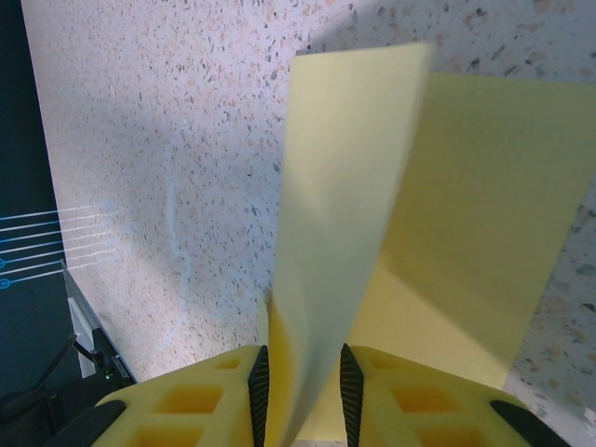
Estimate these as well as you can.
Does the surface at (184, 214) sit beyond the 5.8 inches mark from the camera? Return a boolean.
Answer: True
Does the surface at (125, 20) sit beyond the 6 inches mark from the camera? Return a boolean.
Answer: True
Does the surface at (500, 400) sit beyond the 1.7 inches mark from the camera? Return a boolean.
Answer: True
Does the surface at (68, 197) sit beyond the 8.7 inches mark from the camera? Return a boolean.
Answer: True
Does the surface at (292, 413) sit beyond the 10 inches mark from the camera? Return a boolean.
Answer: False
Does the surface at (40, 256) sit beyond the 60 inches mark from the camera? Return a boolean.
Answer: False
